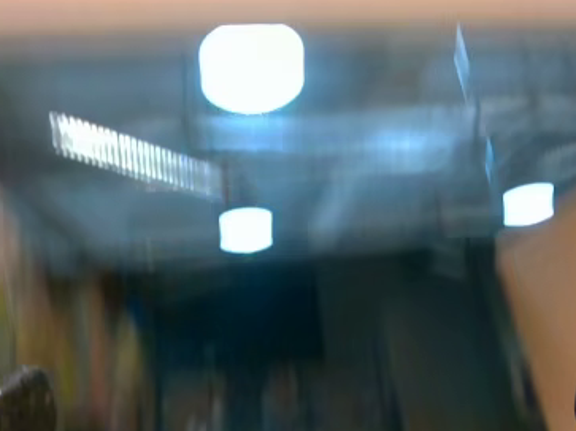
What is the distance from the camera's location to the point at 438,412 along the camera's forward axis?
7.366 ft

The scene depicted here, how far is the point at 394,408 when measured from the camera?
2284mm

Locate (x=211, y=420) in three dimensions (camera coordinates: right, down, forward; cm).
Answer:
(-34.4, 93.5, 234.7)

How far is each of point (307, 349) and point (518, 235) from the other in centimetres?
172.7

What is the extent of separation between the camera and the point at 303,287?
258.7cm

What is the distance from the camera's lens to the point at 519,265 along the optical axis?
2.828 ft

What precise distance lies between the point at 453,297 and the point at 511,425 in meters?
0.607

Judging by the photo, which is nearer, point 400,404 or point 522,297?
point 522,297

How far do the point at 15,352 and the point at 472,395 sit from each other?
198.3 centimetres

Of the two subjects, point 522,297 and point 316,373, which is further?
point 316,373

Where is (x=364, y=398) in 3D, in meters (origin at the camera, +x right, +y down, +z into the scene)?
(0.348, 0.831, 2.320)

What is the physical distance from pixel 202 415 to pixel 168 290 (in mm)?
653

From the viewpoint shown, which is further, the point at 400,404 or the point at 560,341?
the point at 400,404

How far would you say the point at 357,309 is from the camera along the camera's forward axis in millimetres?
2494

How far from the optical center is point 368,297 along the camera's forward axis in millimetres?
2512

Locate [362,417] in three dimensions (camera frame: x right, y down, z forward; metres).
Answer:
(0.336, 0.906, 2.289)

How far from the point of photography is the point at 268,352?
8.093ft

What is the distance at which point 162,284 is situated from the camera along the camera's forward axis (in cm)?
269.8

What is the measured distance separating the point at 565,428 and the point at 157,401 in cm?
199.4

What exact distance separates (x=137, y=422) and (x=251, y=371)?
0.559m

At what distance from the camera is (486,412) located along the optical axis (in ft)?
7.243
